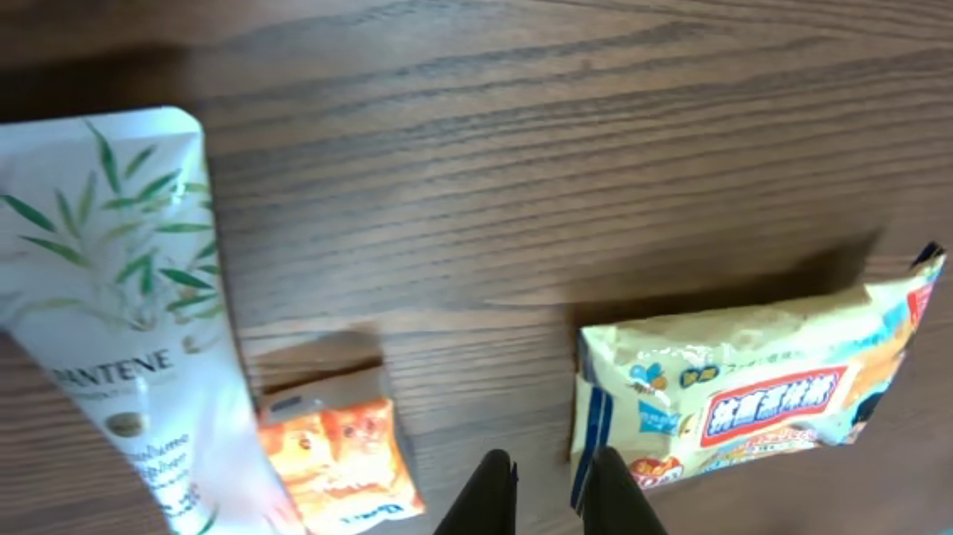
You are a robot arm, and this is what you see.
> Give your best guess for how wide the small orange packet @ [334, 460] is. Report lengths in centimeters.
4.7
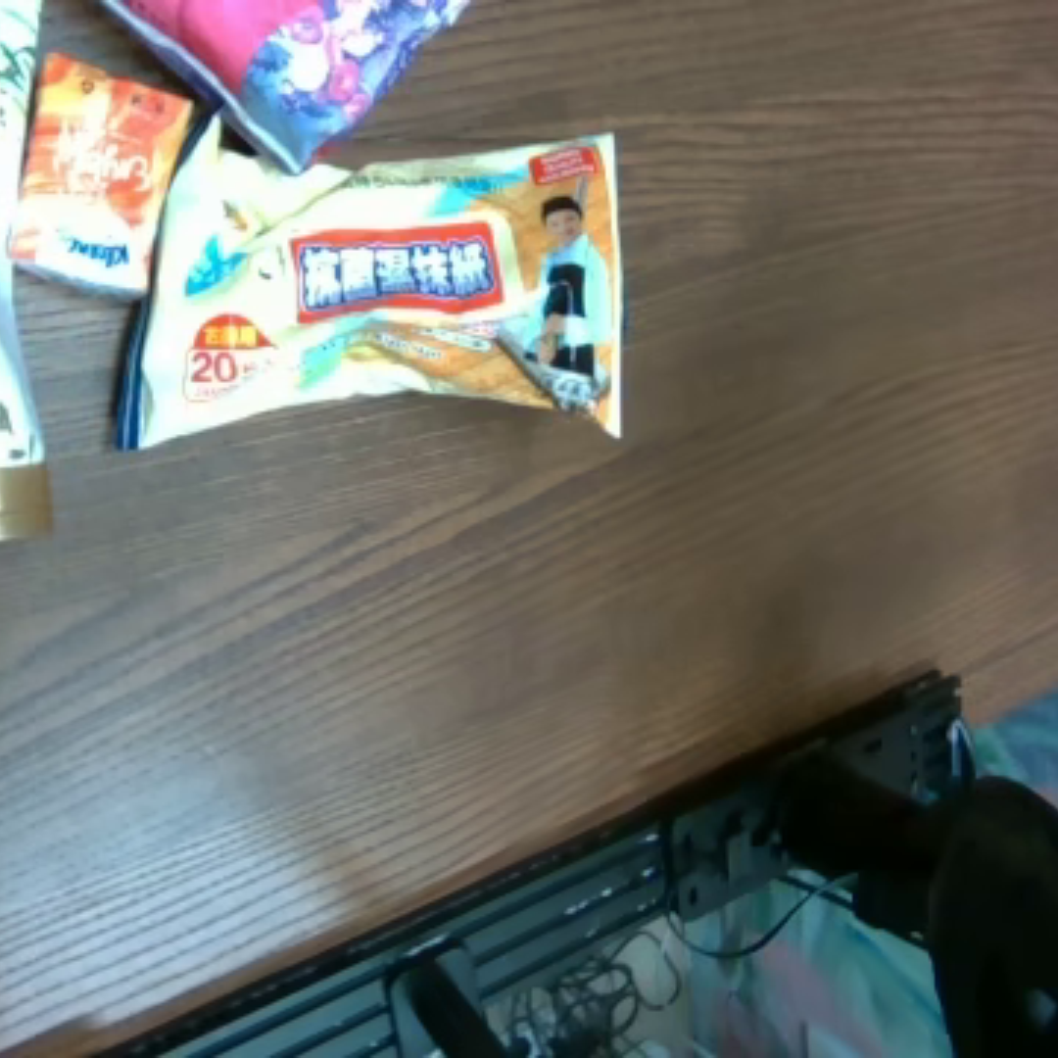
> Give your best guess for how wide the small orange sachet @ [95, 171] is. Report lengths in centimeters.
4.9
